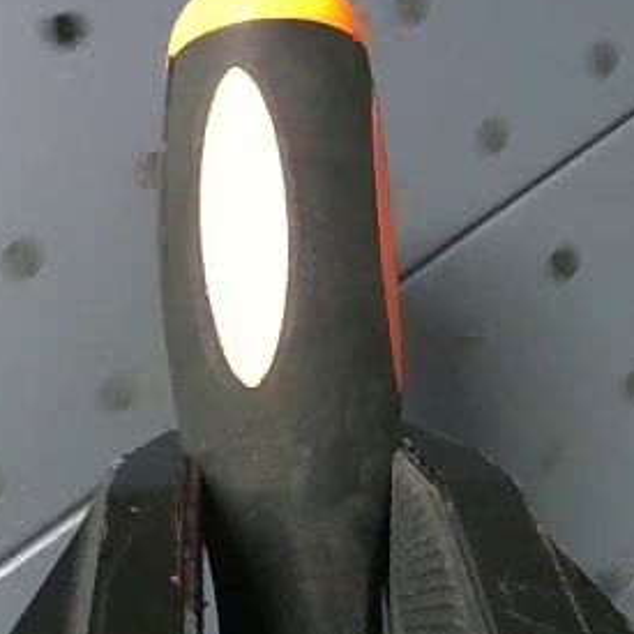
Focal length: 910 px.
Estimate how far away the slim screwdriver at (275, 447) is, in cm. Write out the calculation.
Physical size ≈ 2.1 cm
Edges: (187, 453), (394, 441)
Size in pixels = √((394 − 187)² + (453 − 441)²) = 207 px
Distance = focal length × physical size / size in pixels = 910 × 2.1 / 207 = 9.2 cm
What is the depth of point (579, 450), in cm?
17.1
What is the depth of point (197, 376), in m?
0.091
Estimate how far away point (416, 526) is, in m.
0.083
